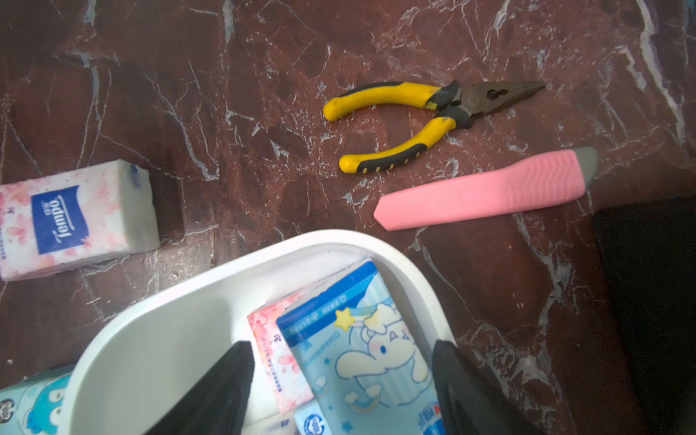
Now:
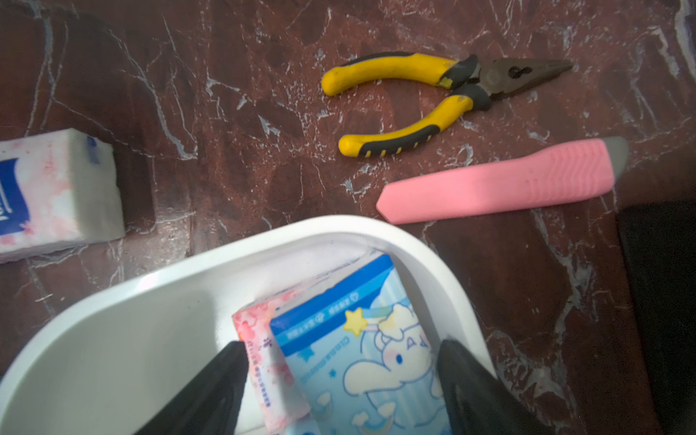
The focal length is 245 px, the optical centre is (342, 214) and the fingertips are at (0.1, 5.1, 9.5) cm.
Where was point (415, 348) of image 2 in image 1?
[397, 341]
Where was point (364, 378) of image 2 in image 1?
[353, 365]
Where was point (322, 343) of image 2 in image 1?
[317, 336]
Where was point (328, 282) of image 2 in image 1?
[324, 286]
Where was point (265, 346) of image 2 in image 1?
[275, 341]
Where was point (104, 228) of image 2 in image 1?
[145, 240]
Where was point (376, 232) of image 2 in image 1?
[362, 243]
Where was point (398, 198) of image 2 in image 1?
[392, 208]
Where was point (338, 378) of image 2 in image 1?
[331, 364]
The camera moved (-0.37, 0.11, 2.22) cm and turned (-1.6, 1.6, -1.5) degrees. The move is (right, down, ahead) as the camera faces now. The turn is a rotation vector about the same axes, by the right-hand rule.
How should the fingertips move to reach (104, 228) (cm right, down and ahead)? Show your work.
Match in image 1: (145, 240)
Lens distortion: small
Corrected for the turn = (145, 240) rotated by (1.6, -1.6, 1.5) degrees = (133, 228)
Parallax in x = 133 - 104 = 29 px
Pixels from centre = 133 - 342 = -209 px
Depth = (focal length * move right - pixels from centre * move ahead) / parallax = (245 * (-0.37) - (-209) * 2.22) / 29 = (-90.65 - (-463.98)) / 29 = 373.33 / 29 = 12.9 cm
Right of the camera = (x - centre x) * depth / focal length = (104 - 342) * 12.9 / 245 = -12.5 cm
Down from the camera = (y - centre y) * depth / focal length = (228 - 214) * 12.9 / 245 = 0.7 cm
From the fingertips = (right, down, depth) - fingertips = (-12.5, 0.7, 12.9) - (0.1, 5.1, 9.5) = (-12.6, -4.4, 3.4) cm
Would closing now pinch that exact spot? no
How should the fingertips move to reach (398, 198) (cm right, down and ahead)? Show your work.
Match in image 1: (392, 208)
Lens distortion: small
Corrected for the turn = (392, 208) rotated by (1.6, -1.6, 1.5) degrees = (385, 202)
Parallax in x = 385 - 398 = -13 px
Pixels from centre = 385 - 342 = 43 px
Depth = (focal length * move right - pixels from centre * move ahead) / parallax = (245 * (-0.37) - 43 * 2.22) / (-13) = (-90.65 - 95.46) / (-13) = -186.11 / (-13) = 14.3 cm
Right of the camera = (x - centre x) * depth / focal length = (398 - 342) * 14.3 / 245 = 3.3 cm
Down from the camera = (y - centre y) * depth / focal length = (198 - 214) * 14.3 / 245 = -0.9 cm
From the fingertips = (right, down, depth) - fingertips = (3.3, -0.9, 14.3) - (0.1, 5.1, 9.5) = (3.2, -6.0, 4.8) cm
Would closing now pinch that exact spot? no
